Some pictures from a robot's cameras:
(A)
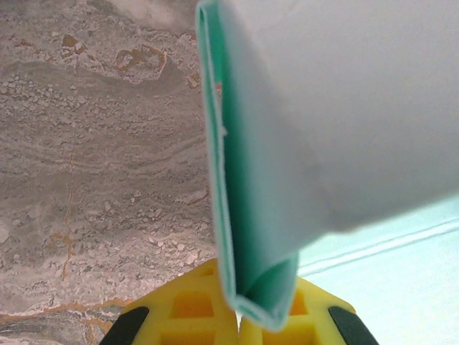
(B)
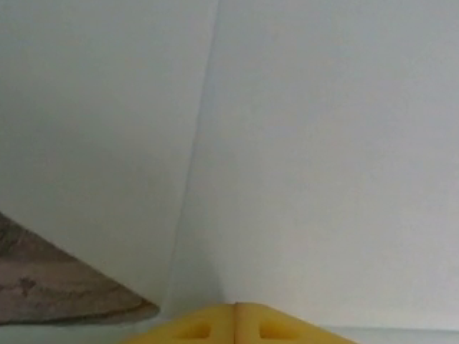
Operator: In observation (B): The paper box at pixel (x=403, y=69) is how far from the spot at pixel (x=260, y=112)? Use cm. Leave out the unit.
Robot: 3.2
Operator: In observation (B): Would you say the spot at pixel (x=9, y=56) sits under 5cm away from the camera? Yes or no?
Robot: No.
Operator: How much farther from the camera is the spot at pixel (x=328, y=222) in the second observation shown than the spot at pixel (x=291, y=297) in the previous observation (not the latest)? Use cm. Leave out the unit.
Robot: 3.8
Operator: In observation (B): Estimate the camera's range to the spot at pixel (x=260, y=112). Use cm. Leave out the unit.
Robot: 9.8
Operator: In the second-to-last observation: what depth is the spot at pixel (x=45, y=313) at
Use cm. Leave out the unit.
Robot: 12.0
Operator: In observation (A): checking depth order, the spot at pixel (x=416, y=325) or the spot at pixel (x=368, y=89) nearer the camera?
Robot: spot at pixel (x=368, y=89)
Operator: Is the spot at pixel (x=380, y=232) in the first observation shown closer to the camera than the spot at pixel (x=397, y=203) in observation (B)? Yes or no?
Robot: No.
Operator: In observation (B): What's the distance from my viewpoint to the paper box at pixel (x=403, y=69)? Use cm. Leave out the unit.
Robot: 10.9
